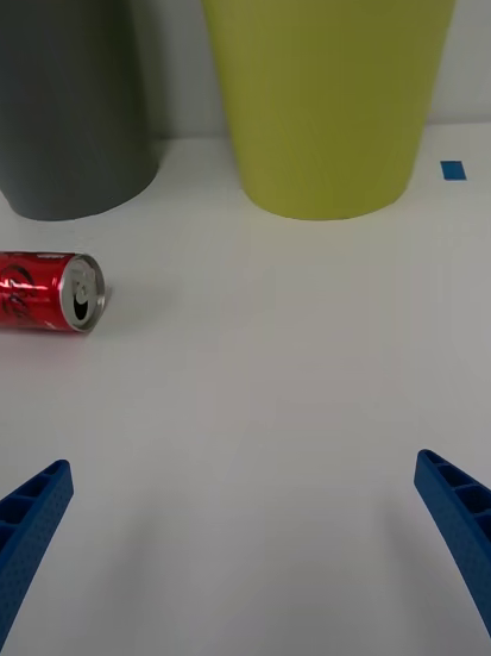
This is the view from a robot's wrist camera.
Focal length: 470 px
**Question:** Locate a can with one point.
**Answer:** (x=30, y=289)

